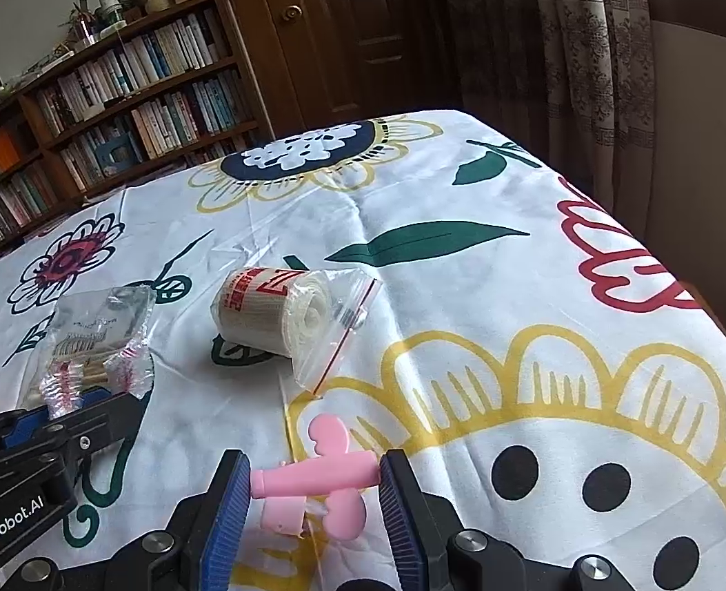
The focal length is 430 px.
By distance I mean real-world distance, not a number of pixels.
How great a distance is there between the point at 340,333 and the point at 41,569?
0.472 feet

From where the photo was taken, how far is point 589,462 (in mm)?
123

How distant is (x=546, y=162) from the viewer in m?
1.278

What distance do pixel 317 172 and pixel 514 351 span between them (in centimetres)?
24.1

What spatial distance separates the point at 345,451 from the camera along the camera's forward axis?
12.7 centimetres

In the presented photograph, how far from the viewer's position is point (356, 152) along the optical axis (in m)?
0.369

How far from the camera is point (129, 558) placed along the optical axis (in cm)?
5.8

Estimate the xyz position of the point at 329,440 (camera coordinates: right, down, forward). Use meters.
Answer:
(-0.010, 0.046, 0.130)

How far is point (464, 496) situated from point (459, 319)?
0.083 metres

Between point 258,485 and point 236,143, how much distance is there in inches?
60.29

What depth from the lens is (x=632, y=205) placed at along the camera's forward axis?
102.7 cm

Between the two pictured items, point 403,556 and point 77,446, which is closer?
point 403,556

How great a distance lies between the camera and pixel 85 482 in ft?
0.483

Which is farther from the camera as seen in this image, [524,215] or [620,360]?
[524,215]

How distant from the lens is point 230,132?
1.396 metres

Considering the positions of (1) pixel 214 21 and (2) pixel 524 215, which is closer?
(2) pixel 524 215

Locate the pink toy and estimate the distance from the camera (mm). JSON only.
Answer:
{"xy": [315, 478], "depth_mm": 115}

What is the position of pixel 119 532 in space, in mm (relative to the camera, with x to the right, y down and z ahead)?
(-95, 91, 127)
